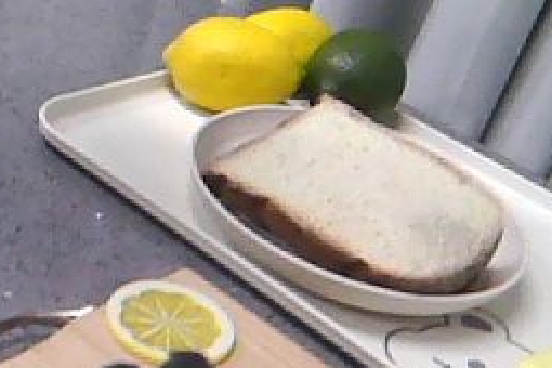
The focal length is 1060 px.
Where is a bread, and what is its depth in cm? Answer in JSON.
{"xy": [360, 200], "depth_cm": 56.0}
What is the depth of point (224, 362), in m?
0.465
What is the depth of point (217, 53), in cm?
68.4
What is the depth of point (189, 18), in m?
0.862
